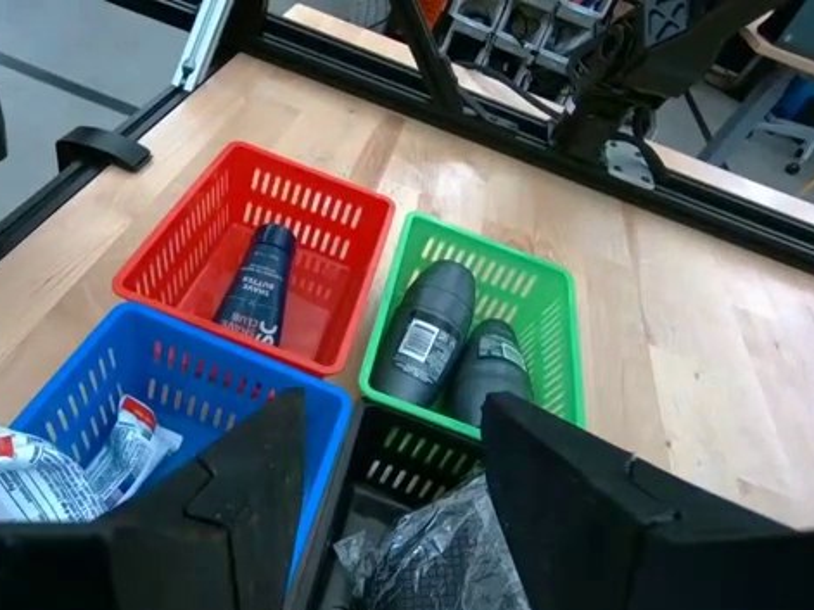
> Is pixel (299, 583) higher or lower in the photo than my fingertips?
lower
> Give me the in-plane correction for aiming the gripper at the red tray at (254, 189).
66 millimetres to the left, then 2 millimetres up
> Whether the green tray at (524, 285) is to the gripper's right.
yes
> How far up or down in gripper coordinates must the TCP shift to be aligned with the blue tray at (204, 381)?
67 millimetres down
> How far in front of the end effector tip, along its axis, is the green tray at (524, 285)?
about 251 millimetres
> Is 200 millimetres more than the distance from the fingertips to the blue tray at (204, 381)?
yes
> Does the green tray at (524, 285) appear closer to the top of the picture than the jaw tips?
yes
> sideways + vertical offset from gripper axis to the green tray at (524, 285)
110 millimetres to the right, then 56 millimetres down
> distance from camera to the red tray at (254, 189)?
about 370 millimetres
